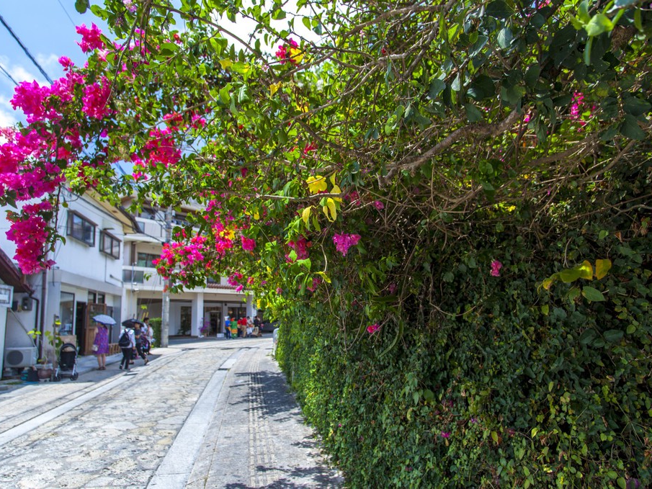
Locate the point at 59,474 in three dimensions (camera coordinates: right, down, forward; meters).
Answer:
(-2.83, 2.45, 5.13)

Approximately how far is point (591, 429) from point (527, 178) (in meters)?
1.34

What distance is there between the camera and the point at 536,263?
103 inches

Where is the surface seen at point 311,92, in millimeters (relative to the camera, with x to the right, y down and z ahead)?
(-122, -1291, 4120)

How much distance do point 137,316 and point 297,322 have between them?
2860 cm

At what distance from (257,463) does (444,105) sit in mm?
4542

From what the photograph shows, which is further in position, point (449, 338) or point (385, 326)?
point (385, 326)

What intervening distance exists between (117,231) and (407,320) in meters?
23.0

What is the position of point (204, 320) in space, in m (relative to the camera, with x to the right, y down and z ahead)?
(-9.54, 5.93, 37.98)

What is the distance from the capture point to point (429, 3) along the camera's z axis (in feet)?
9.93

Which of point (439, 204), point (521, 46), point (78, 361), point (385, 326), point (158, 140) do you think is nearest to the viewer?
point (521, 46)

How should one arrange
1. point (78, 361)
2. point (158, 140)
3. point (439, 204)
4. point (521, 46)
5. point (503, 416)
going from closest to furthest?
1. point (521, 46)
2. point (503, 416)
3. point (439, 204)
4. point (158, 140)
5. point (78, 361)

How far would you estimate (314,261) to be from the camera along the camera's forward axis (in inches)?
128

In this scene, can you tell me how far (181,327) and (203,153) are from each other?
3337 cm

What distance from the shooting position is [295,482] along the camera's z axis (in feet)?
15.1

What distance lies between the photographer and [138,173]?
5.48 m

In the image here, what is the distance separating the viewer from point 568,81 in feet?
6.66

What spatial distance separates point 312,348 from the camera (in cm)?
650

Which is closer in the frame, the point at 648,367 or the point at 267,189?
the point at 648,367

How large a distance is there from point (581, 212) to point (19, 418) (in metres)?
9.17

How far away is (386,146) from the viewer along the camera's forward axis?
8.91ft

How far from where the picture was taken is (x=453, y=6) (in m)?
2.34

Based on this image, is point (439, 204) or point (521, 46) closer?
point (521, 46)
